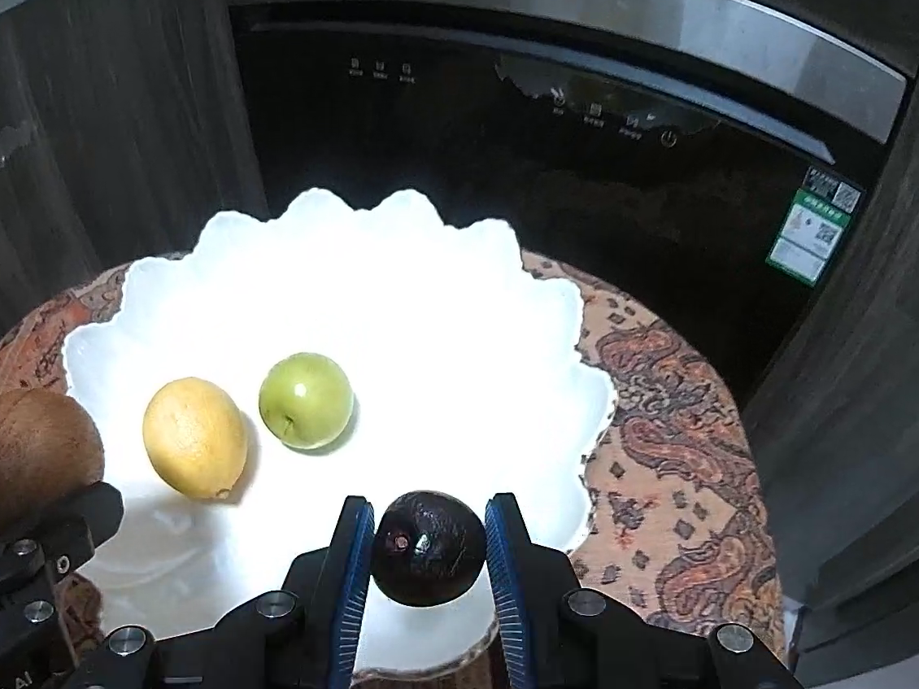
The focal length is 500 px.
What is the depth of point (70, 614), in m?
0.200
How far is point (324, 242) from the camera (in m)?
0.307
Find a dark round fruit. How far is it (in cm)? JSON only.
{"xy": [429, 547], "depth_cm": 11.1}
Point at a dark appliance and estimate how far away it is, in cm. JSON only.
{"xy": [542, 142], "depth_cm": 35.2}
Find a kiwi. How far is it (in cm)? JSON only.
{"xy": [31, 460], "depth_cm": 11.6}
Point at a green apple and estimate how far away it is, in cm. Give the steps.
Position in the image: (306, 400)
Endpoints: (273, 366), (342, 436)
Span in the image = √((342 − 273)² + (436 − 366)²) = 98 px
True span ≈ 4.9 cm
Distance = focal length × true span / span in the image = 500 × 4.9 / 98 = 25.0 cm
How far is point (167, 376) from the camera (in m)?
0.273
